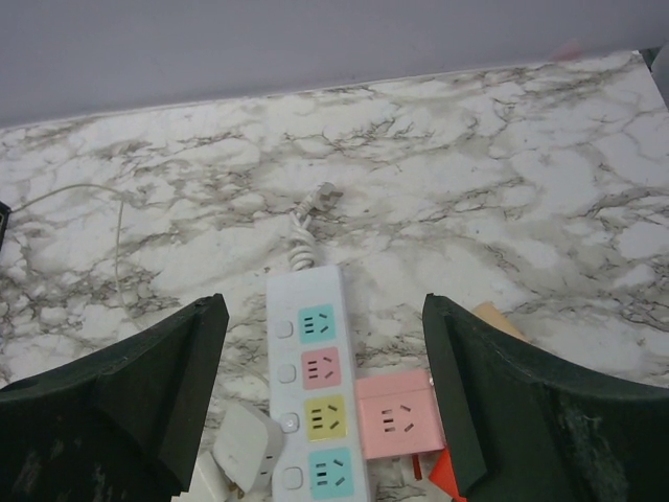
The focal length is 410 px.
extra depth of point (199, 63) over point (555, 477): 0.517 meters
measured depth of point (88, 41): 0.557 meters
point (595, 236) camera depth: 0.409 meters
distant one of point (32, 315), point (53, 139): Point (53, 139)
